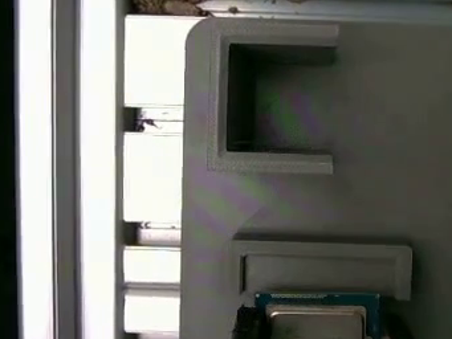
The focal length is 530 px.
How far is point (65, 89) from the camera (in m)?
0.18
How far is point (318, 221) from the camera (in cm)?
17.5
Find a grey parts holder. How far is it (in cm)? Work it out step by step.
Pixel: (252, 49)
Endpoints: (257, 172), (263, 22)
Apparent span = √((263 - 257)² + (172 - 22)²) = 150 px
True span ≈ 3.9 cm
Distance from the camera = focal length · true span / apparent span = 530 · 3.9 / 150 = 13.8 cm
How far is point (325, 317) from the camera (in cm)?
15.6
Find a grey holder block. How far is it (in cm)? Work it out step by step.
Pixel: (267, 265)
Endpoints: (233, 266), (412, 272)
Apparent span = √((412 - 233)² + (272 - 266)²) = 179 px
True span ≈ 5.6 cm
Distance from the camera = focal length · true span / apparent span = 530 · 5.6 / 179 = 16.6 cm
